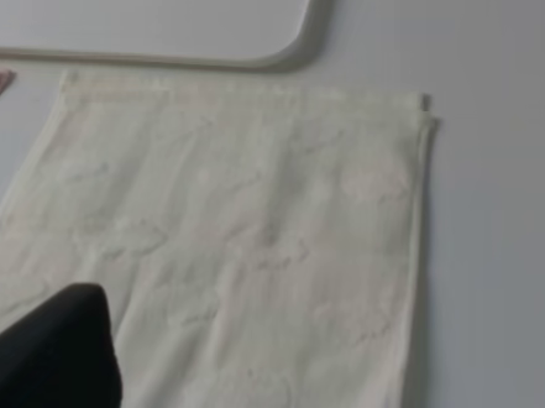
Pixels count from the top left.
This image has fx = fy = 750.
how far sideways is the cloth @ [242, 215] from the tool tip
Around 7.3 cm left.

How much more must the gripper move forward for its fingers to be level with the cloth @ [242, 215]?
28.4 cm ahead.

